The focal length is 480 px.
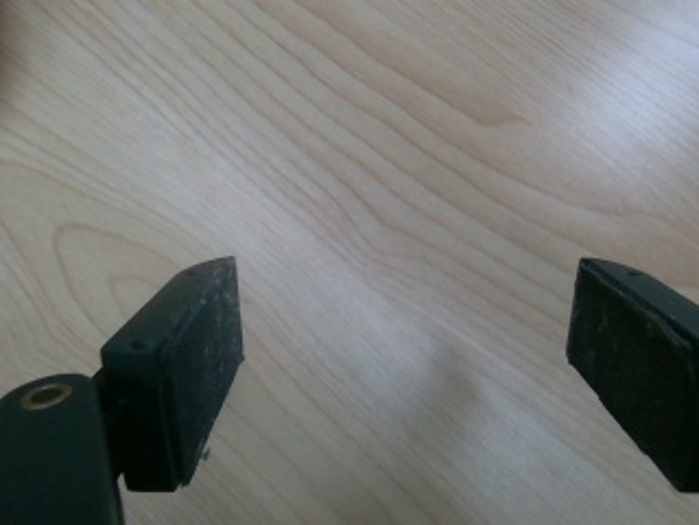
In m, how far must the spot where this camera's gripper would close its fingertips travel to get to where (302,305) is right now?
0.034

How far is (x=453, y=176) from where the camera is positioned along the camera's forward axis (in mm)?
153

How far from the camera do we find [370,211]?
145 mm

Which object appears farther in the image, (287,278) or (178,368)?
(287,278)

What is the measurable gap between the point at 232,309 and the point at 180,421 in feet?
0.089

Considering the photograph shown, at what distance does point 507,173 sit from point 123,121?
12.2 cm

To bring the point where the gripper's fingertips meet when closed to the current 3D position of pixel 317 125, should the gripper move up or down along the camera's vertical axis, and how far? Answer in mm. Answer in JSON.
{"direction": "up", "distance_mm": 50}

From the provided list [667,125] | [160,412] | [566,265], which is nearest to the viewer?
[160,412]

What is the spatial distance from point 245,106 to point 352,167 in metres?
0.040

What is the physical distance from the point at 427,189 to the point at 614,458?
0.094 m

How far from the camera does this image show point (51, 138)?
0.142 meters

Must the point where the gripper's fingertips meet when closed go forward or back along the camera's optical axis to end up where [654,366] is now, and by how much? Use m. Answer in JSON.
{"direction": "back", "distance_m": 0.040}

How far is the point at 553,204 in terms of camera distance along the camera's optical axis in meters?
0.154

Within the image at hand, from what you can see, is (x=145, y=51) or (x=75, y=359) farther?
(x=145, y=51)

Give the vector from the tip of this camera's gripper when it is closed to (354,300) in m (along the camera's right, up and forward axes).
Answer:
(-0.012, -0.004, 0.023)

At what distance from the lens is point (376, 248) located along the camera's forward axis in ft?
0.463

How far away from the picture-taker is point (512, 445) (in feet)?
0.413

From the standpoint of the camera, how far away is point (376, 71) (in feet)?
0.539

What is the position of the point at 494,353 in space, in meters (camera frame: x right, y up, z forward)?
(0.042, -0.026, 0.134)

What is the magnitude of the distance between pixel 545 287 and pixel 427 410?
0.174ft

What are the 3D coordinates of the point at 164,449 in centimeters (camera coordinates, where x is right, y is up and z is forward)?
(-2.6, -2.6, 6.7)

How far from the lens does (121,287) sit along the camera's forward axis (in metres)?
0.129

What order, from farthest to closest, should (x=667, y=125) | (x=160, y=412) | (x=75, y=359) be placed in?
(x=667, y=125)
(x=75, y=359)
(x=160, y=412)

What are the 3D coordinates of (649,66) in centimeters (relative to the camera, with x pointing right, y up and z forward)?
(11.9, 7.8, 18.2)

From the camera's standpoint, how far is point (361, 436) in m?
0.123

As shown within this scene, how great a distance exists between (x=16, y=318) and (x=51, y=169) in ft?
0.142

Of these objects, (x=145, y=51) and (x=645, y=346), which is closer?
(x=645, y=346)
